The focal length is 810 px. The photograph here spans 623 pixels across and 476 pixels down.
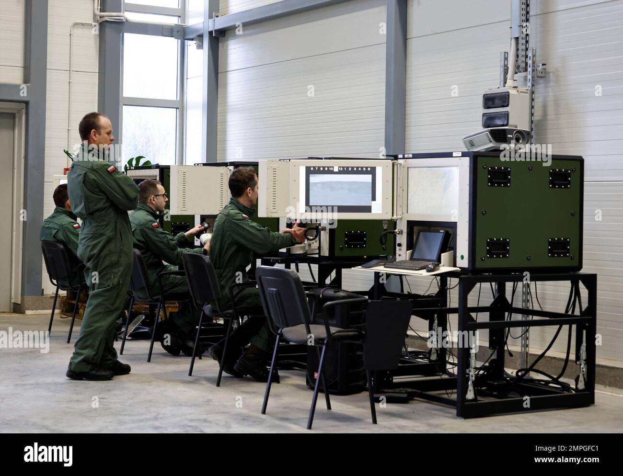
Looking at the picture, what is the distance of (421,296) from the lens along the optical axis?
17.3 ft

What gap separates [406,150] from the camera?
721 cm

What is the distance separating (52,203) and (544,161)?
19.3 feet

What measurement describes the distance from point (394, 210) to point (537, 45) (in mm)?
1889

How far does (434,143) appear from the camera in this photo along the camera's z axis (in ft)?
22.7

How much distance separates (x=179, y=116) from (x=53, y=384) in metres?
5.59

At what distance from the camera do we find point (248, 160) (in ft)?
30.2

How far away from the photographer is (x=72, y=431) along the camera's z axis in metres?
3.93

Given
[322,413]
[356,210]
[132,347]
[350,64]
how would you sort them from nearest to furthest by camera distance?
[322,413], [356,210], [132,347], [350,64]

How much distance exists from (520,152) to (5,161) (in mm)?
6192

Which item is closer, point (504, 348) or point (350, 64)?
point (504, 348)

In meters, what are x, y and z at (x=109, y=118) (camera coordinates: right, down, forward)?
(-2.30, -1.36, 9.25)

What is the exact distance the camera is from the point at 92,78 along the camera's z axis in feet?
30.1

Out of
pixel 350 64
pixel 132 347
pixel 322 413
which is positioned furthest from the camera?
pixel 350 64

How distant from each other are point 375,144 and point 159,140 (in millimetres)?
3536

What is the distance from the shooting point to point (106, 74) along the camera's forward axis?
30.1 feet

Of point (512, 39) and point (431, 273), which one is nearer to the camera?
point (431, 273)

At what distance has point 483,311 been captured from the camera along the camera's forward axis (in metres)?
4.97

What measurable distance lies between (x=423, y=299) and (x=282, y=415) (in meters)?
1.31

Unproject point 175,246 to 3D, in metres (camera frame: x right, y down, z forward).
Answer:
(-1.02, 0.06, 6.11)

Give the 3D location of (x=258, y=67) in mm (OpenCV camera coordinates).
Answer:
(-589, -1896, 9062)

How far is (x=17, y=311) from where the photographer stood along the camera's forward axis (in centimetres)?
882

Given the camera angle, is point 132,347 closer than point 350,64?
Yes
